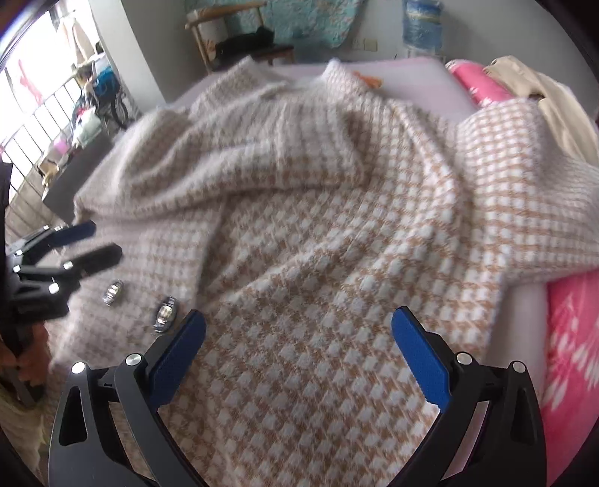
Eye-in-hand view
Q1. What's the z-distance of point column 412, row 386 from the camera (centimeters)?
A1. 8.2

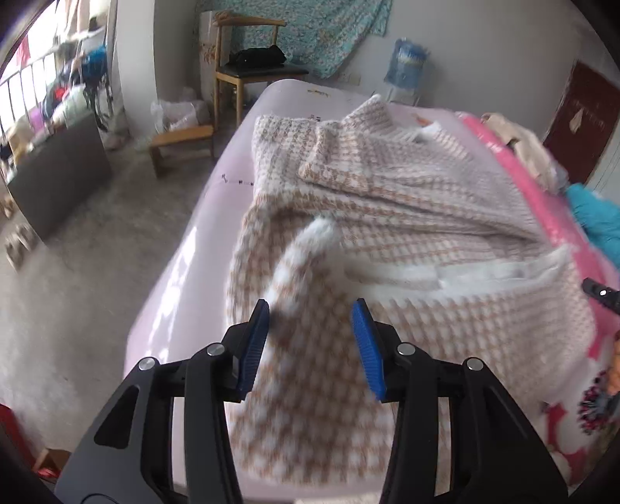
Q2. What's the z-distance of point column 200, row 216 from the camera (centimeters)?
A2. 21.2

